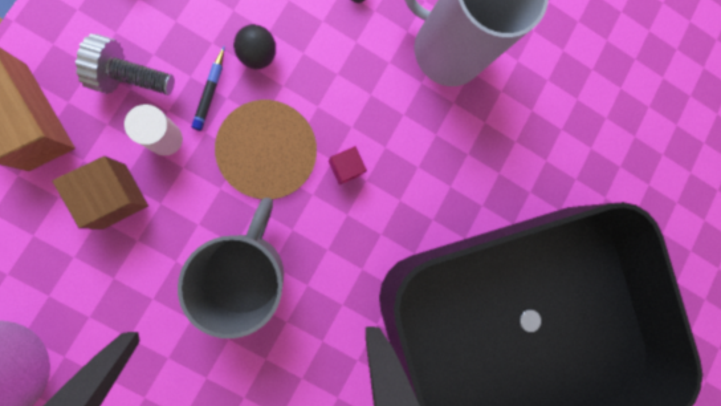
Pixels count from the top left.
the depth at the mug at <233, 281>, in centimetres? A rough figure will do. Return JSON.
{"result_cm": 37}
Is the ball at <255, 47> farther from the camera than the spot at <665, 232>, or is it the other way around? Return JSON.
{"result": "spot at <665, 232>"}
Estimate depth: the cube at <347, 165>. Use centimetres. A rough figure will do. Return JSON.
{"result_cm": 38}
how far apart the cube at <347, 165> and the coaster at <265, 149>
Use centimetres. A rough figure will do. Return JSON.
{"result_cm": 8}
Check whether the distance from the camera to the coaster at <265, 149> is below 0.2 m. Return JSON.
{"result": false}
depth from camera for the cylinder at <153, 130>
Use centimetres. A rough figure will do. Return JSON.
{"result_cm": 33}
